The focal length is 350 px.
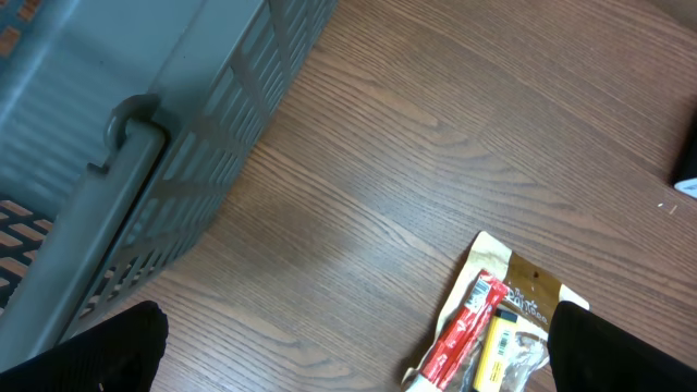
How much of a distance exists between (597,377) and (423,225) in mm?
312

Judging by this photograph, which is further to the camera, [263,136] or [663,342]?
[663,342]

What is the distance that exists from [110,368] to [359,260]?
31.9 centimetres

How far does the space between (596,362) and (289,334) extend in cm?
34.1

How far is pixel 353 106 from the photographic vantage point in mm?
390

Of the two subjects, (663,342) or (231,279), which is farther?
(663,342)

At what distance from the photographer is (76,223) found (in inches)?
4.93

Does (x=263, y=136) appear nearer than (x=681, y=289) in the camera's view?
Yes

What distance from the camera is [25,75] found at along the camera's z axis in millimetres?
358

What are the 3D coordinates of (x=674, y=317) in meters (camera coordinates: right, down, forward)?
(0.383, 0.142, 0.413)

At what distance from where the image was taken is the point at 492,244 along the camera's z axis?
1.294 feet

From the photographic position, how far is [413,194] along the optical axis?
39.2 cm

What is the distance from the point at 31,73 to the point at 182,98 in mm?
350

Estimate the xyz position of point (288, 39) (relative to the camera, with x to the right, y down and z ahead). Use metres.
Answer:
(-0.044, -0.111, 0.247)

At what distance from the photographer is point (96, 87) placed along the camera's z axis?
1.198 ft

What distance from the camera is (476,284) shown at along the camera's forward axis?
0.372 meters

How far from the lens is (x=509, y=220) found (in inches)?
15.75
